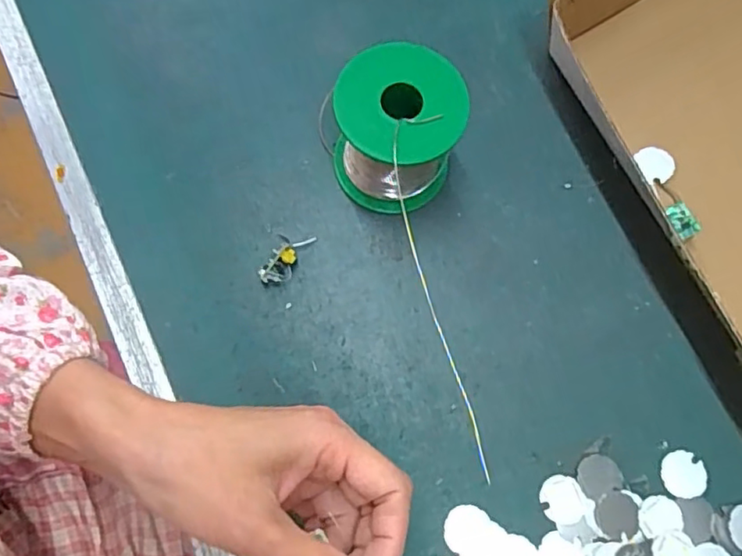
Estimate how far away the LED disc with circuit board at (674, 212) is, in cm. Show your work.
Edges: (646, 147), (695, 235)
Physical span ~ 6.1 cm
Span in pixels = sqrt((695 - 646)**2 + (235 - 147)**2) = 101 px
Focal length ~ 610 px
Distance from the camera = focal length * physical span / span in pixels = 610 * 6.1 / 101 = 36.8 cm
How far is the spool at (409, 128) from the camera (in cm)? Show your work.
Edges: (395, 41), (395, 214)
Physical span ~ 9.8 cm
Span in pixels = 214 - 41 = 173 px
Distance from the camera = focal length * physical span / span in pixels = 610 * 9.8 / 173 = 34.6 cm
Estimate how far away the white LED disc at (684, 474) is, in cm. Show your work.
Edges: (683, 449), (683, 499)
Physical span ~ 2.7 cm
Span in pixels = 499 - 449 = 50 px
Distance from the camera = focal length * physical span / span in pixels = 610 * 2.7 / 50 = 32.9 cm
